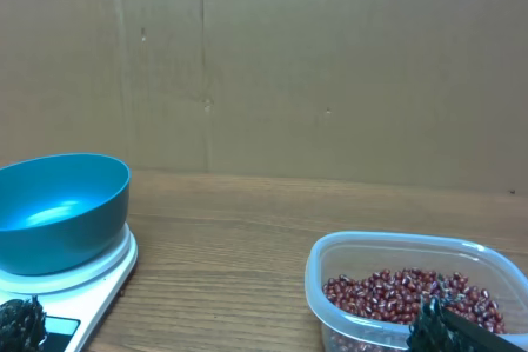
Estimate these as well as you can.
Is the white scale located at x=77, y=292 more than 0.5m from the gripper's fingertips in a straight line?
no

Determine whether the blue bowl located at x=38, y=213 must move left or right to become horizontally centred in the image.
right

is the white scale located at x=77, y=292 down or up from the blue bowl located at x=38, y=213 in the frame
down

